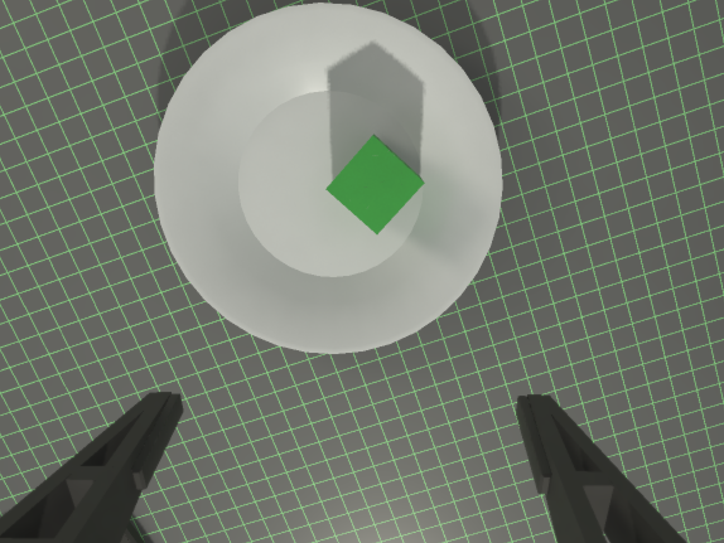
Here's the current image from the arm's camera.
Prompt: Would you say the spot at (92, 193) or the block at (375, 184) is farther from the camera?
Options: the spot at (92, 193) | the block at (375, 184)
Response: the spot at (92, 193)

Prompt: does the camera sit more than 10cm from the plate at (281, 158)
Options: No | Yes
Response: Yes

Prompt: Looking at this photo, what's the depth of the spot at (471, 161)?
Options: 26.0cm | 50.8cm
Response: 26.0cm

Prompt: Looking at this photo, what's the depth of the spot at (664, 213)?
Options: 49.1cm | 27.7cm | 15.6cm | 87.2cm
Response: 27.7cm

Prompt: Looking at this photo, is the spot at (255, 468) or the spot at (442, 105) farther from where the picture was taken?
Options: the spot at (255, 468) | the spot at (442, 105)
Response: the spot at (255, 468)

